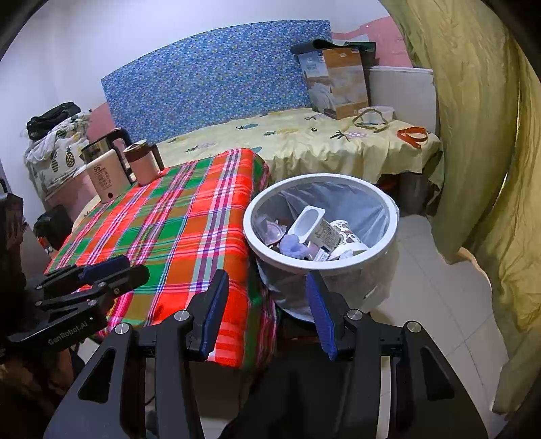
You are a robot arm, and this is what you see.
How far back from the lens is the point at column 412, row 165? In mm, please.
729 mm.
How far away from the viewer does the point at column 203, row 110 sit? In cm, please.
140.4 cm.
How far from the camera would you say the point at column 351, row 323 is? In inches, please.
2.8 in.
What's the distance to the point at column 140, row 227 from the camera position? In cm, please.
37.4 cm.
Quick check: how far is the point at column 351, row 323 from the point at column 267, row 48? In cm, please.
175.4 cm.
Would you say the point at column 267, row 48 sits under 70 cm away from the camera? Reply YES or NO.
NO.
